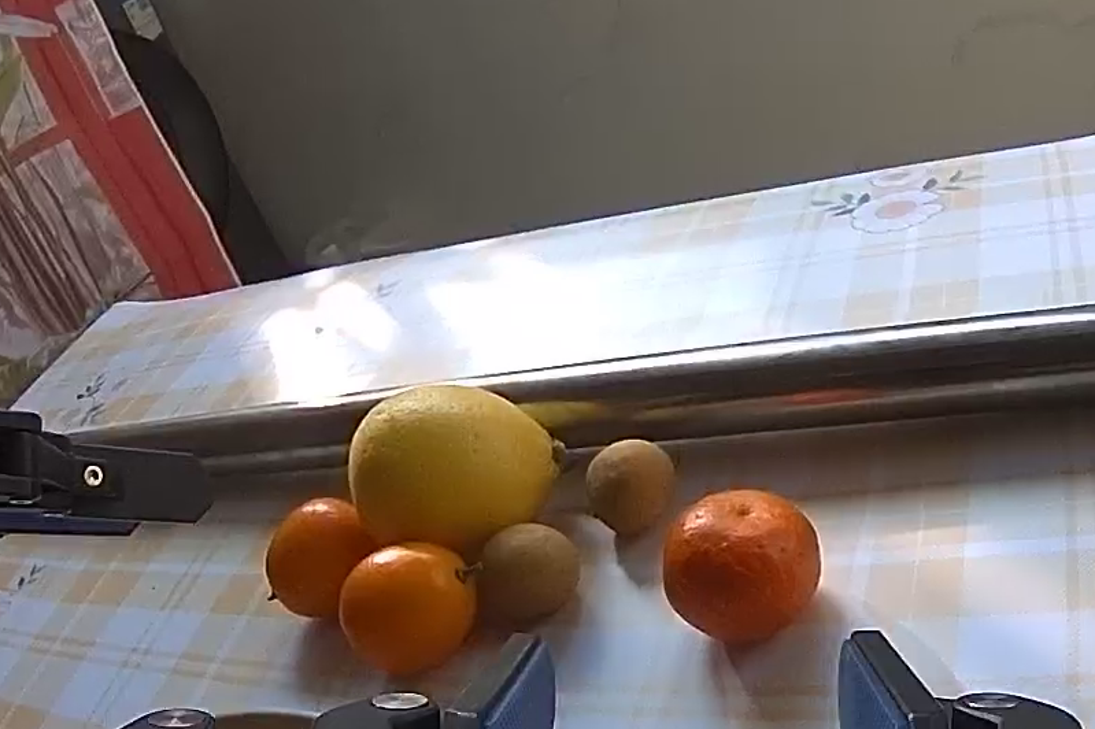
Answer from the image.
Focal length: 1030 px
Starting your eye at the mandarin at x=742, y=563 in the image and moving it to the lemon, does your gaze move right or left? left
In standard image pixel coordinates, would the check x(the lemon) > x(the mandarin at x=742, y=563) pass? no
